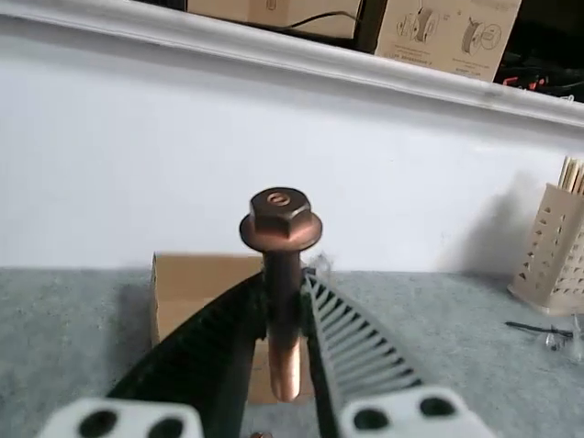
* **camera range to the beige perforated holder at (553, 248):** 65.3 cm
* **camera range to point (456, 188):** 59.5 cm
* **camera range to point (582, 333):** 53.9 cm
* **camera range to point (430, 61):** 63.3 cm
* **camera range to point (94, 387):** 29.6 cm
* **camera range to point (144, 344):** 35.1 cm
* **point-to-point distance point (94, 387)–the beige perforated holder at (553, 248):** 66.2 cm
